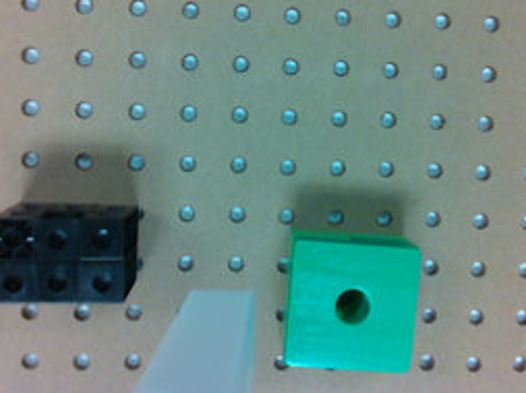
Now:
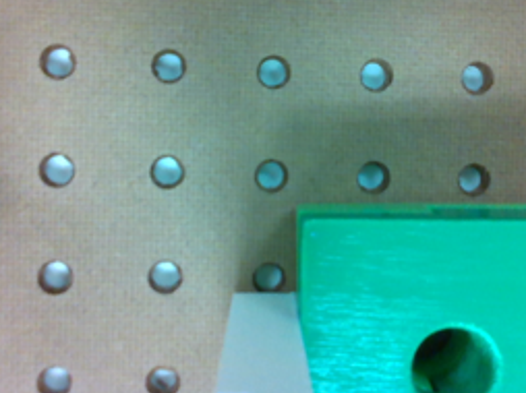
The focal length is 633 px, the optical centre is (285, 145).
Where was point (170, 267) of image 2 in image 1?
[238, 259]
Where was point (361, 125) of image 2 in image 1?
[330, 192]
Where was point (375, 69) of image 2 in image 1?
[337, 163]
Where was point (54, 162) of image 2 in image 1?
[185, 209]
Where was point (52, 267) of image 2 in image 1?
[183, 258]
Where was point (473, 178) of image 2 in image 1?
[385, 217]
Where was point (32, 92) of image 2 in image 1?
[175, 178]
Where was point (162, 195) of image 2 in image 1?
[234, 226]
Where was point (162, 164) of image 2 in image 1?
[234, 210]
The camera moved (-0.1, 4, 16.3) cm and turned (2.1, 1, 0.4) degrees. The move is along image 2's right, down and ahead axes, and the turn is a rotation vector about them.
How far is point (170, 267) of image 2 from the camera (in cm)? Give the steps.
Match in image 1: (238, 259)
Lens distortion: small
Corrected for the turn = (238, 259) rotated by (-2.1, -1, -0.4) degrees = (227, 284)
Shift in x = 227 − 170 = 57 px
Pixels from centre = 227 − 285 = -58 px
Depth = (focal length × move right − pixels from centre × move ahead) ÷ shift = (633 × (-0.1) − (-58) × 16.3) ÷ 57 = (-63.3 − (-945.4)) ÷ 57 = 882.1 ÷ 57 = 15.5 cm
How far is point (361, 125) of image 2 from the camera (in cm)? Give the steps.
Match in image 1: (330, 192)
Lens distortion: small
Corrected for the turn = (330, 192) rotated by (-2.1, -1, -0.4) degrees = (319, 215)
Shift in y = 215 − 125 = 90 px
Pixels from centre = 215 − 145 = 70 px
Depth = (focal length × move down − pixels from centre × move ahead) ÷ shift = (633 × 4 − 70 × 16.3) ÷ 90 = (2532 − 1141) ÷ 90 = 1391 ÷ 90 = 15.5 cm
